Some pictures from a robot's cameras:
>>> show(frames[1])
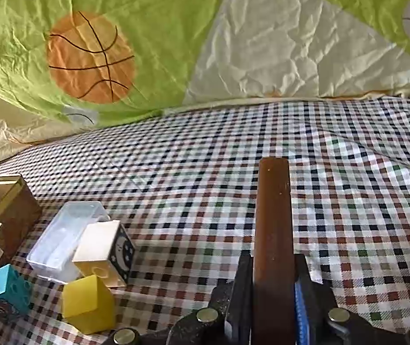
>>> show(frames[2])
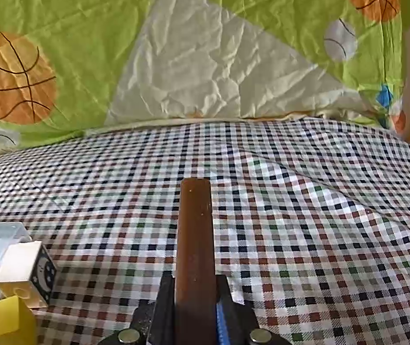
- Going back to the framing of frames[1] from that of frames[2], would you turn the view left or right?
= left
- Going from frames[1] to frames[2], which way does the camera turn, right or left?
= right
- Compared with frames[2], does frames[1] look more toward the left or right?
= left
